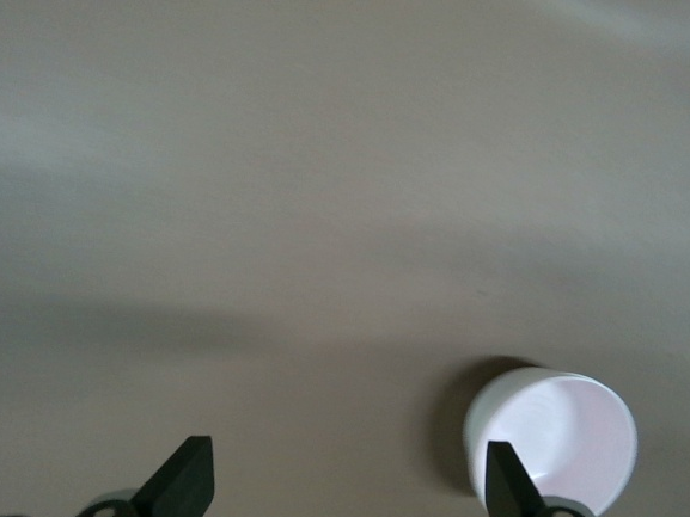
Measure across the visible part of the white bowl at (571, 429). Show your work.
True size ≈ 12.1 cm
Edges: (464, 429), (636, 449)
Size in the image = √((636 − 464)² + (449 − 429)²) = 173 px
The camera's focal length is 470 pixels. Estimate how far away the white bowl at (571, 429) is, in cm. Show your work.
Depth = focal length × true size / size in the image = 470 × 12.1 / 173 = 32.9 cm
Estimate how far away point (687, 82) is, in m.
0.334
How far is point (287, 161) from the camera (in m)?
0.299
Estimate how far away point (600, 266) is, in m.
0.347
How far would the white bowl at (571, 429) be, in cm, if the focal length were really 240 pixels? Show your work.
Depth = focal length × true size / size in the image = 240 × 12.1 / 173 = 16.8 cm
